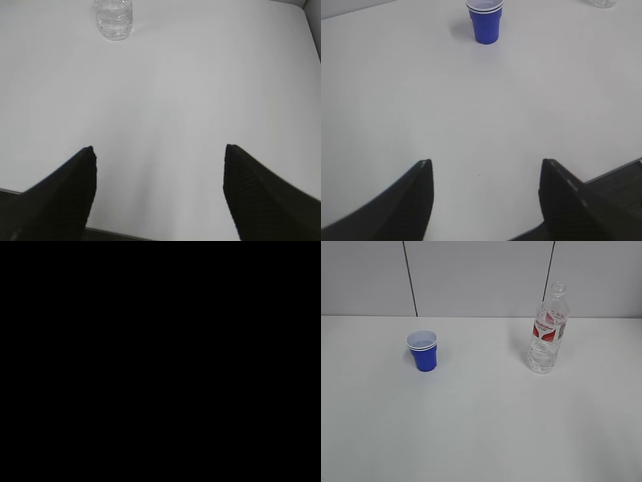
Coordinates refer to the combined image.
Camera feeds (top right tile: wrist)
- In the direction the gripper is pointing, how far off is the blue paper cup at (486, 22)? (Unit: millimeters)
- 397 mm along the approach axis.
